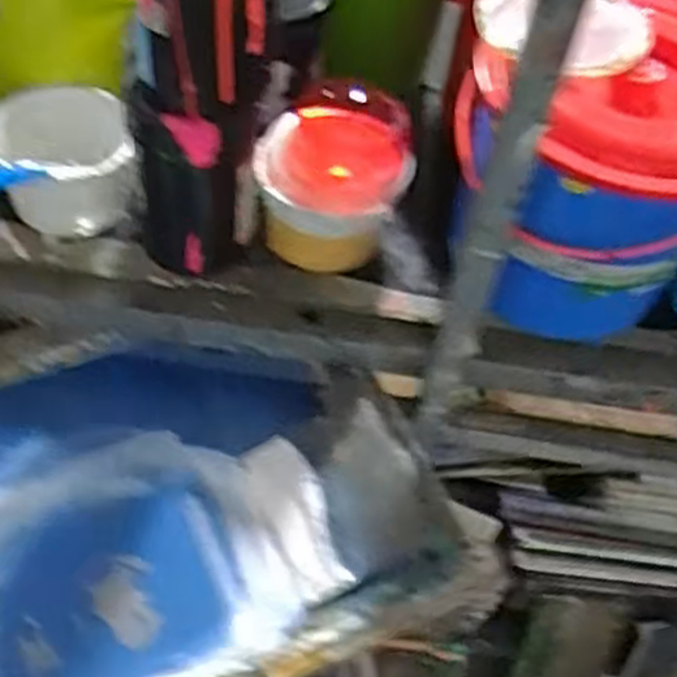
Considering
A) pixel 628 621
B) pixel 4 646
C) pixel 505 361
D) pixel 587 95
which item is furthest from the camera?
pixel 628 621

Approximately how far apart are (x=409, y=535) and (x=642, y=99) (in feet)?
1.269

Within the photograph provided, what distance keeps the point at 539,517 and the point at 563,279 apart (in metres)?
0.688

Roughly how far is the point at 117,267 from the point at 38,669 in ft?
1.129

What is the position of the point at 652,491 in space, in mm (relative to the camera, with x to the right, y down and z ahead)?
(464, 226, 1380)

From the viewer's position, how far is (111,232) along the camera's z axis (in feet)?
2.769

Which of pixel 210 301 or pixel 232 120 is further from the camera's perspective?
pixel 210 301

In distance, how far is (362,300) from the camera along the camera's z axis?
2.707ft

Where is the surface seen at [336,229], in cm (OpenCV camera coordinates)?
(-0.2, -9.4, 80.4)

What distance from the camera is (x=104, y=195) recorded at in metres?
0.811

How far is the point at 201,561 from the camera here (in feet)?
2.569

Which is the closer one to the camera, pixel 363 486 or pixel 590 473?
pixel 363 486

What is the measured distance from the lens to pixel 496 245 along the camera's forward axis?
2.294ft

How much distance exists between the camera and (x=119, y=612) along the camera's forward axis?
751 millimetres

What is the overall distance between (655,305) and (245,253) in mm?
360

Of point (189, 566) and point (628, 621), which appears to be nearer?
point (189, 566)

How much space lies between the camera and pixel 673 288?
767mm

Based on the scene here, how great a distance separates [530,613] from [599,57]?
832 millimetres

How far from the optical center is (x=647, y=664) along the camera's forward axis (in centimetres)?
121.7

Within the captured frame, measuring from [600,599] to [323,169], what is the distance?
75.8cm

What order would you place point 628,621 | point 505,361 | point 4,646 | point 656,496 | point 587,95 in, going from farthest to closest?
point 656,496, point 628,621, point 505,361, point 4,646, point 587,95

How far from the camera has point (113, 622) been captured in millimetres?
746

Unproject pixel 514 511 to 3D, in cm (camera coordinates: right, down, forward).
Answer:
(25.6, 25.2, 135.1)
